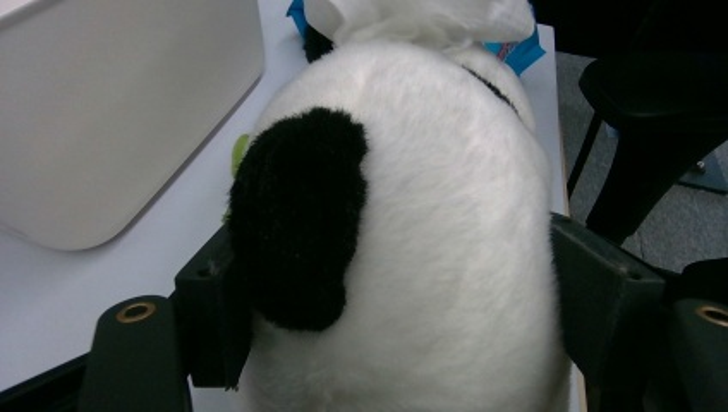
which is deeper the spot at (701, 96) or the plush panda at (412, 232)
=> The spot at (701, 96)
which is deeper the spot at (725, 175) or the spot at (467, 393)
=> The spot at (725, 175)
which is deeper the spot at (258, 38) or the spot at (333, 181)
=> The spot at (258, 38)
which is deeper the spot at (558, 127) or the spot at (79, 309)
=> The spot at (558, 127)
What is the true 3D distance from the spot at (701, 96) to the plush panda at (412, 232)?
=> Approximately 40.0 cm
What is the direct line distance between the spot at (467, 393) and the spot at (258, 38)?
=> Approximately 33.4 cm
